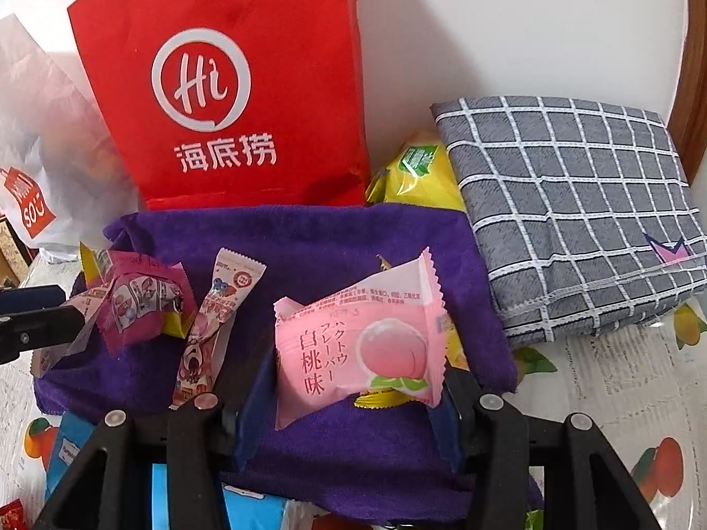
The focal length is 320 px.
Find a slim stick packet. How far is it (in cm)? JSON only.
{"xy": [213, 317], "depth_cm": 20.0}
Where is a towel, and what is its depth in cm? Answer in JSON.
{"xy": [301, 239], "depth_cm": 26.7}
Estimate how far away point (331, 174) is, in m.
0.24
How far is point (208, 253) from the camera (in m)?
0.28
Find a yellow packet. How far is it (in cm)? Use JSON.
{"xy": [420, 172], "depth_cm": 26.0}
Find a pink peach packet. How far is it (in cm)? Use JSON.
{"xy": [358, 337], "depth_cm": 9.2}
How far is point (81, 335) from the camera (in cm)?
11.9
